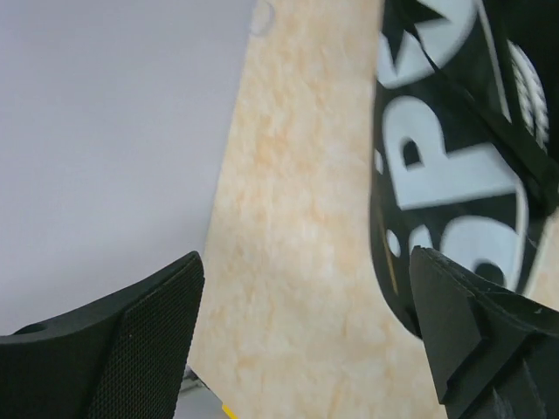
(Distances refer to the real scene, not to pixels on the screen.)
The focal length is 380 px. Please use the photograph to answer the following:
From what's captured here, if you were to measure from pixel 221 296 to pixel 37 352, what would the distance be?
59.7 centimetres

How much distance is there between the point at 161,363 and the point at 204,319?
602mm

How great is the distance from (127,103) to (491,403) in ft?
1.758

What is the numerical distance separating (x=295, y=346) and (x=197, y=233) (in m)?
0.260

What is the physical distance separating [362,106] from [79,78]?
0.343m

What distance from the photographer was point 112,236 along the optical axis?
564 mm

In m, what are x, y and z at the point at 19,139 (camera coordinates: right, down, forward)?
(-0.295, -0.080, 0.452)

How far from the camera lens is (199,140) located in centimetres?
60.9

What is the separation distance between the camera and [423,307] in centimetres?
13.1

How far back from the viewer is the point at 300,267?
52.2 centimetres

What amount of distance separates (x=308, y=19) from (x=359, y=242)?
311mm

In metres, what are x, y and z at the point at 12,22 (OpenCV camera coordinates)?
(-0.277, -0.195, 0.415)

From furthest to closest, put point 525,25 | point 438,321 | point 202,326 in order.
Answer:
point 202,326, point 525,25, point 438,321

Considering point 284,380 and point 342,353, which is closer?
point 342,353

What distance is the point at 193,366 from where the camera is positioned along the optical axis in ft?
2.306

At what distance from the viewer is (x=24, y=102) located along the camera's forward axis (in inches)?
17.50

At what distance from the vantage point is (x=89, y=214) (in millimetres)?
532

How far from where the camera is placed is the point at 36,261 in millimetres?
506

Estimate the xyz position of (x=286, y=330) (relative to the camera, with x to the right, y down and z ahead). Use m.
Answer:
(0.011, 0.173, 0.539)

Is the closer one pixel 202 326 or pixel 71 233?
pixel 71 233

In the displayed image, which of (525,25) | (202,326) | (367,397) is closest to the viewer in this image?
(525,25)

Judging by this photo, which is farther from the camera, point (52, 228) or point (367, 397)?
point (52, 228)

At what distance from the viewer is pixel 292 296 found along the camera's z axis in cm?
53.2
